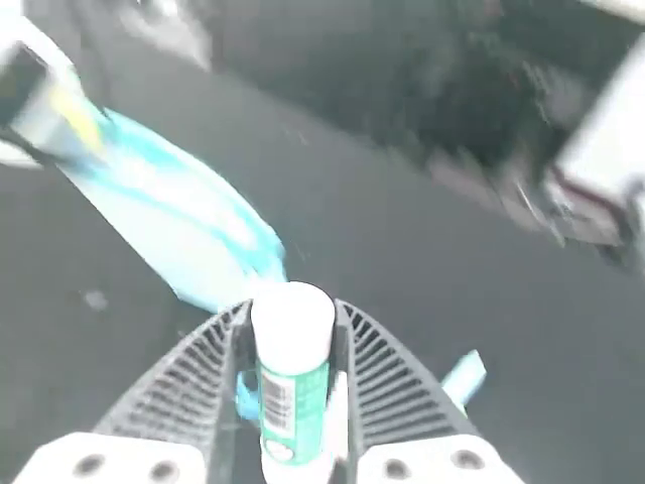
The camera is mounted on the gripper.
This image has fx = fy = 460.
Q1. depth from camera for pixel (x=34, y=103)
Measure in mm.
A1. Depth: 194 millimetres.

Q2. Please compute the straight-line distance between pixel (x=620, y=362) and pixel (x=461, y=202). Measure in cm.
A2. I'd say 21.4 centimetres.

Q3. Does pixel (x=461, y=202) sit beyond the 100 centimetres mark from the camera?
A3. no

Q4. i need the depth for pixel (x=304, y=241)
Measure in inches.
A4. It's 17.9 inches away.

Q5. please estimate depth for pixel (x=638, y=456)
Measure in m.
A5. 0.350 metres, roughly.

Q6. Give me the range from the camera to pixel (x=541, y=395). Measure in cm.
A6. I'd say 37.6 centimetres.

